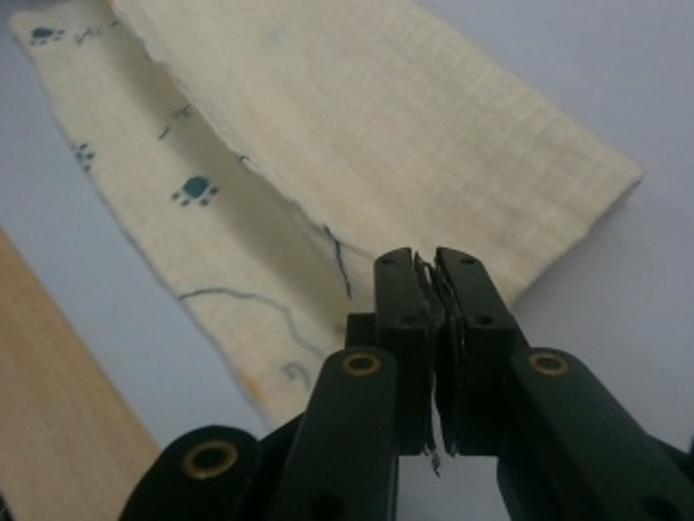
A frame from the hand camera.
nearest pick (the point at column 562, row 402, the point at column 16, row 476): the point at column 562, row 402
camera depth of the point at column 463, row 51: 8 in
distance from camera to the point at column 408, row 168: 7 in
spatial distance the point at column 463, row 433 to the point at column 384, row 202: 4 in
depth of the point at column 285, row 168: 7 in
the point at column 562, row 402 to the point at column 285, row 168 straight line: 6 in
